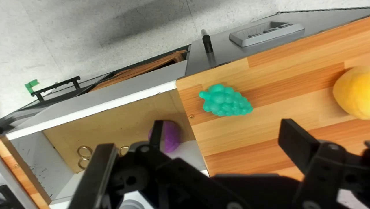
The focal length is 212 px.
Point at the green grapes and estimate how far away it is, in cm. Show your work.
Position in the image: (227, 100)
Edge pixels: (204, 99), (248, 99)
Size in pixels = 248 − 204 = 44 px
Actual size ≈ 6.0 cm
Depth = focal length × actual size / size in pixels = 212 × 6.0 / 44 = 28.9 cm
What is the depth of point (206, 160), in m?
0.354
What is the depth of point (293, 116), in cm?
31.7
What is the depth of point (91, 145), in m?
0.472
